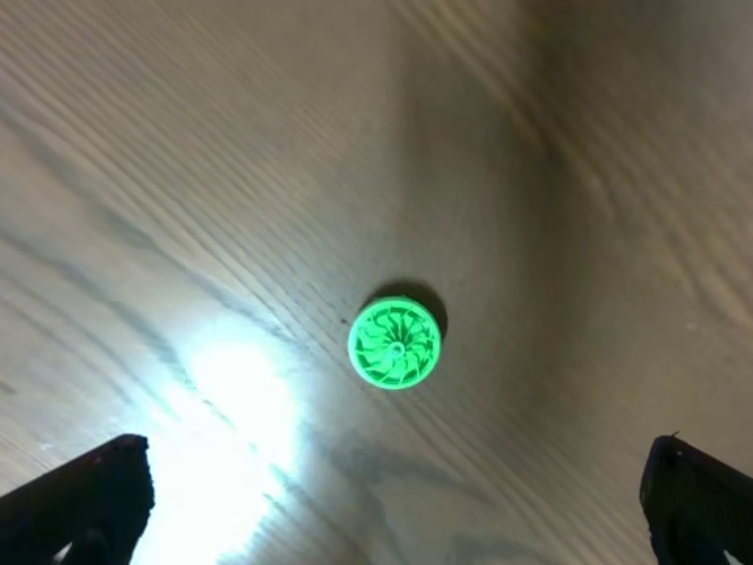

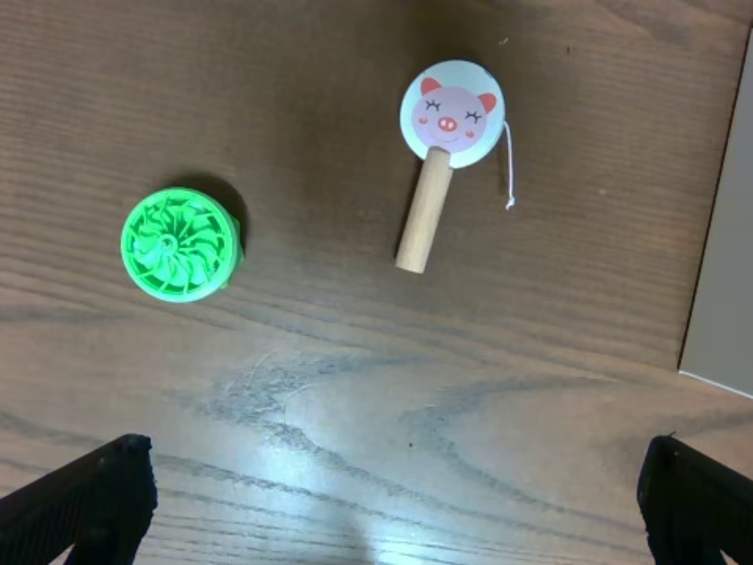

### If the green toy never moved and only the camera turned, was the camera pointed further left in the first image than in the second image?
yes

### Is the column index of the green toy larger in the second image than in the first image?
no

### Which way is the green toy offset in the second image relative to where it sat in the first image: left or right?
left

